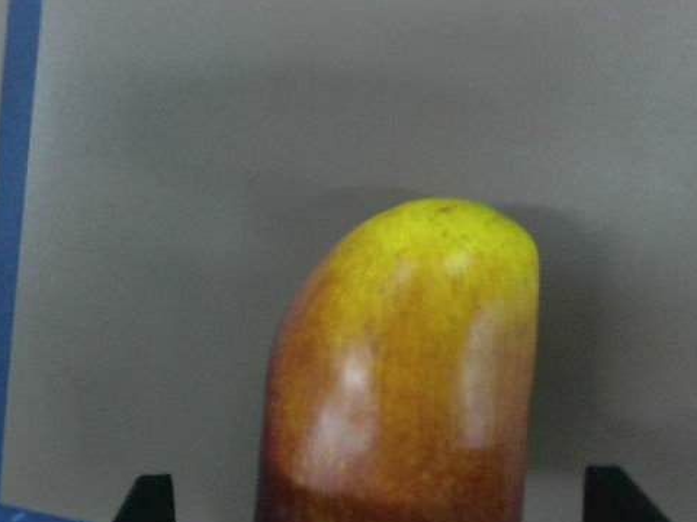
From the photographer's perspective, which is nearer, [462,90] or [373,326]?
[373,326]

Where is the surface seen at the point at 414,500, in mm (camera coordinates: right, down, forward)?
(13, 48, 136)

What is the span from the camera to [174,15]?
7.15 inches

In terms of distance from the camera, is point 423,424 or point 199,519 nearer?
point 423,424

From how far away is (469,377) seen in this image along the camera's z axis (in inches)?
5.43

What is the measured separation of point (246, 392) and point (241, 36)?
0.101 m

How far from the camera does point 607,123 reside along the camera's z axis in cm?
17.8

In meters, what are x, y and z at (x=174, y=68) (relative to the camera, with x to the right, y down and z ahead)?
(-0.048, -0.053, 0.184)

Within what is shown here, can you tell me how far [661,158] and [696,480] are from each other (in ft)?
0.292

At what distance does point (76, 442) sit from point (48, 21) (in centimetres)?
12.4

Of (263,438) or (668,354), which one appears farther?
(668,354)

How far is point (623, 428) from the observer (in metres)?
0.189

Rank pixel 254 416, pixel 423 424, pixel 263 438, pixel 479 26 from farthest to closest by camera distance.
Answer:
pixel 254 416 → pixel 479 26 → pixel 263 438 → pixel 423 424

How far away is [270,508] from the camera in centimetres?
14.9

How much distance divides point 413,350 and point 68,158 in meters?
0.117

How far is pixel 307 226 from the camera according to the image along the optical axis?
7.39 inches

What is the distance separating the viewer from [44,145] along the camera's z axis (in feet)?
0.622

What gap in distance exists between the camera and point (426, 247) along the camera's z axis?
0.468ft

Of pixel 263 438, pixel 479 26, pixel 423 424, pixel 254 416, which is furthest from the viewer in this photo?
pixel 254 416

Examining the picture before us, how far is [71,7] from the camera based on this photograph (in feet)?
0.601

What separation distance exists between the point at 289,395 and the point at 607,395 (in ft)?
0.308

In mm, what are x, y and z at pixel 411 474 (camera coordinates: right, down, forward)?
(13, 43, 136)

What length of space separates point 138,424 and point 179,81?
10.1 centimetres
